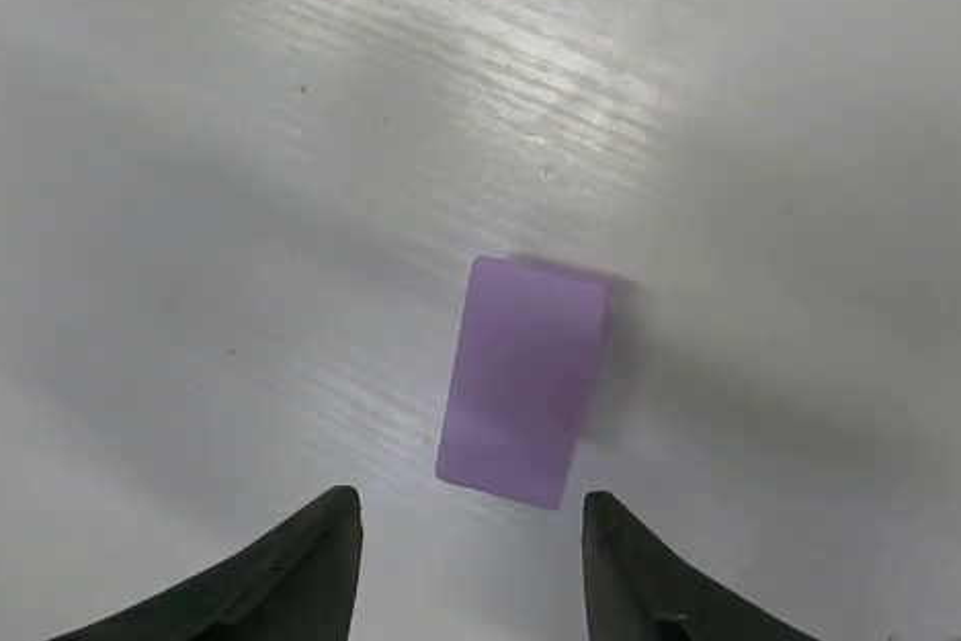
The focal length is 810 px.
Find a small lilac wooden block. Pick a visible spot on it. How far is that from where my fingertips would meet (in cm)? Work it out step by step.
Where the fingertips would meet: at (468, 509), depth ≈ 14.9 cm
Small lilac wooden block: at (525, 379), depth ≈ 17.4 cm
Ahead = object depth - fingertip depth = 17.4 - 14.9 = 2.5 cm
Right of the fingertips ≈ 1.1 cm
Down from the fingertips ≈ -2.5 cm
Straight-line distance = √(ahead² + right² + down²) = √(2.5² + 1.1² + (-2.5)²) = 3.7 cm
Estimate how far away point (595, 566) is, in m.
0.125
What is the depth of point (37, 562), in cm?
25.5
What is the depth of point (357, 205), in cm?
19.7
